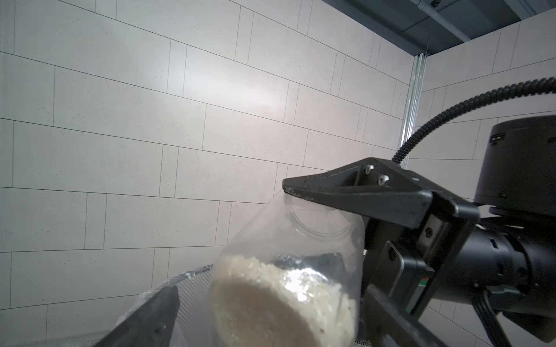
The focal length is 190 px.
(1) So how far away from us is point (395, 108) in this picture, in mm?
Solution: 801 millimetres
(2) is point (297, 116) nearer to camera compared to point (319, 319)
Write 1 for yes and 0 for no.
Solution: 0
(3) In this picture, how far from the camera is point (73, 271), in mm?
Solution: 479 millimetres
(4) what is distance between point (448, 329) and point (395, 108)
Answer in mm.
Solution: 784 millimetres
(5) how far away is point (62, 247) from the camera in this shot
Answer in mm.
Solution: 470 millimetres
(6) What's the camera depth reading for point (448, 329), in mm?
Solution: 673 millimetres
(7) Q: distance between point (62, 247) and point (357, 103), in mm?
Solution: 970 millimetres
